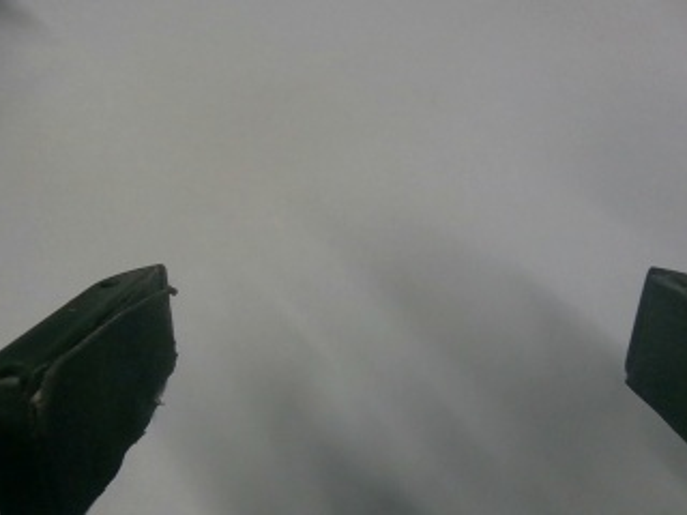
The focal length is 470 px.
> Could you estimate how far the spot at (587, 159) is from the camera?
7.5 in
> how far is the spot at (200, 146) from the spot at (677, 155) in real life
8.1 in
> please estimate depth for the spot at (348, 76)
9.2 in
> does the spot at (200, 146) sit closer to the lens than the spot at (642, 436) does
nope
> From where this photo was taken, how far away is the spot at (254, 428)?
5.6 in
